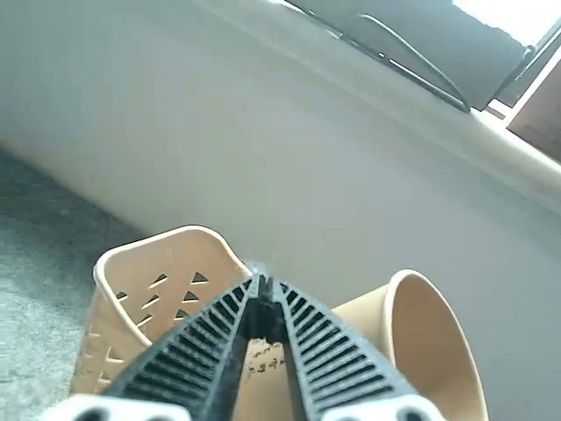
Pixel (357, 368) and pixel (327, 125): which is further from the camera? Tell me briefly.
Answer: Pixel (327, 125) is the more distant one.
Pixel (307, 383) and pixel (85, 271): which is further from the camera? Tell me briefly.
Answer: Pixel (85, 271) is the more distant one.
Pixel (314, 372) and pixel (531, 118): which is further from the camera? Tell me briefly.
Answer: Pixel (531, 118) is the more distant one.
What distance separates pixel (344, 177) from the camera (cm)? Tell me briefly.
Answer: I'd estimate 35.9 cm.
